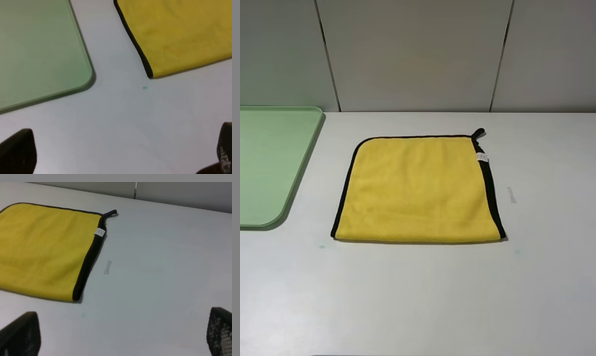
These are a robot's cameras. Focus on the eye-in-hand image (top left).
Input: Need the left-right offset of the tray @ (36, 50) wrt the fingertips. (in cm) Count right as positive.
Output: -15.6
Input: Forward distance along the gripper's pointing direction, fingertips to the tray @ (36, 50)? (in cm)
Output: 31.4
